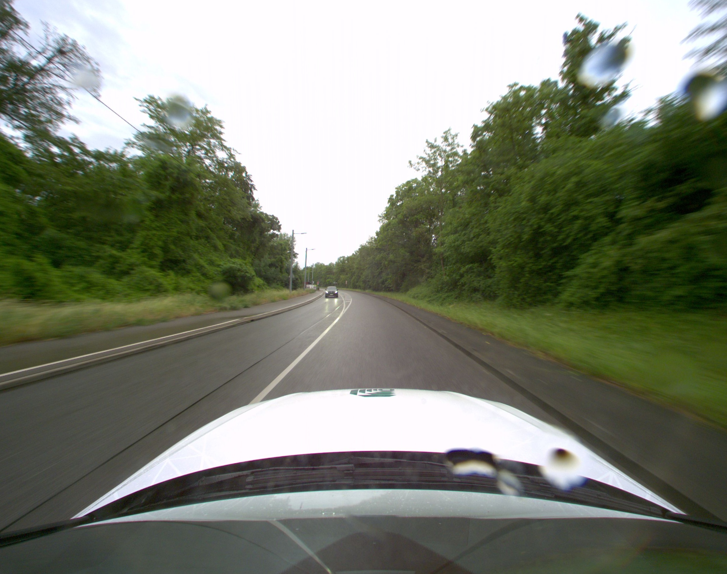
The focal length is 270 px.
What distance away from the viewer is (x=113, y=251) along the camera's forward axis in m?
14.9

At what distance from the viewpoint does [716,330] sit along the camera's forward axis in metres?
5.46

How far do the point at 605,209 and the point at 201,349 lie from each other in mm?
12624

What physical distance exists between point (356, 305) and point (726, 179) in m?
19.5

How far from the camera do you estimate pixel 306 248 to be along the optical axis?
5491 centimetres

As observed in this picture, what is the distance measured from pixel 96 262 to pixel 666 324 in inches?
983

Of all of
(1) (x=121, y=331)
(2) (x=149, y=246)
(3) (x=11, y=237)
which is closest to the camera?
(1) (x=121, y=331)

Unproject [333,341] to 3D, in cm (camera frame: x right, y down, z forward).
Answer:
(-101, 158, 770)

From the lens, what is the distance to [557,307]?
10.1 metres

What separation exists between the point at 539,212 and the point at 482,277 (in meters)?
5.89

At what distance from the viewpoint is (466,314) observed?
10088 millimetres

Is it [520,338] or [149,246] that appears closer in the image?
[520,338]

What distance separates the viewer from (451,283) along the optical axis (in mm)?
22629

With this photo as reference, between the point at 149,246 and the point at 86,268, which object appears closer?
the point at 86,268

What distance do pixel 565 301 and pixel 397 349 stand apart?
739 cm

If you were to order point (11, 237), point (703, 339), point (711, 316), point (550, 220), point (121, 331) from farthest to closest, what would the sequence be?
point (11, 237) > point (550, 220) > point (121, 331) > point (711, 316) > point (703, 339)

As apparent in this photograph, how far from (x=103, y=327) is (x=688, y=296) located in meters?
16.5

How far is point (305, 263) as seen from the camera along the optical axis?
55.0 metres

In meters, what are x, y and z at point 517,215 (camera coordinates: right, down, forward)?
(7.04, -3.26, 12.85)

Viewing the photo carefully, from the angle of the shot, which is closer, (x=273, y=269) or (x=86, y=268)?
(x=86, y=268)

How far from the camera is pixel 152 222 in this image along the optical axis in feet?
55.4

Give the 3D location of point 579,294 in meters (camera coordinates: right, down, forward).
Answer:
(7.02, 0.31, 9.08)

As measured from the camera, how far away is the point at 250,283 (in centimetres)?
2225
